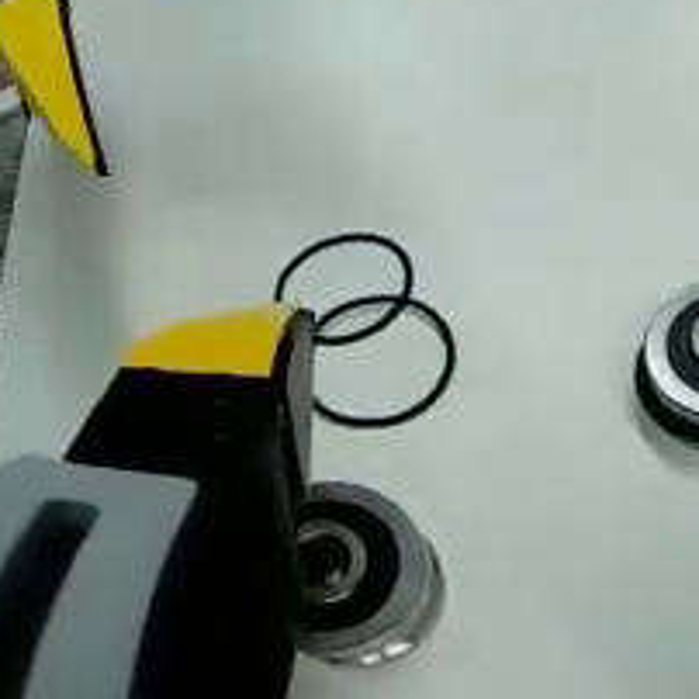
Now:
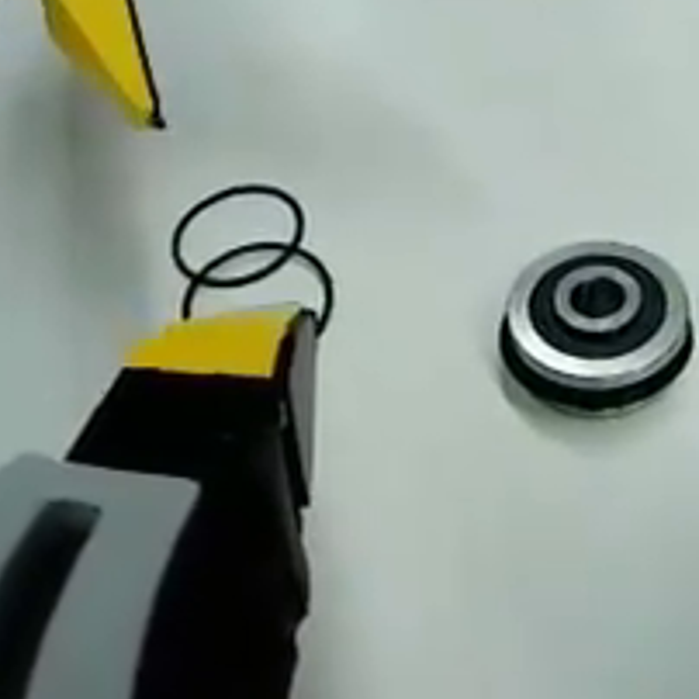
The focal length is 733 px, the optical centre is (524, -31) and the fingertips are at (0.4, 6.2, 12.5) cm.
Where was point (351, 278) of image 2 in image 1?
[457, 325]
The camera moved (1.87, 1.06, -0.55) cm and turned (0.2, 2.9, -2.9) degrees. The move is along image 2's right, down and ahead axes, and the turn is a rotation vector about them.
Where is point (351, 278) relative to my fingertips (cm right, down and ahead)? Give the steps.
In image 1: (457, 325)
Lens distortion: too large to triangulate
Depth by eye ≈ 18.4 cm
Right of the camera ≈ -4.7 cm
Down from the camera ≈ 8.5 cm
From the fingertips = (right, down, depth) - fingertips = (-4.7, 8.5, 18.4) - (0.4, 6.2, 12.5) = (-5.1, 2.3, 5.9) cm
Between the fingers? no
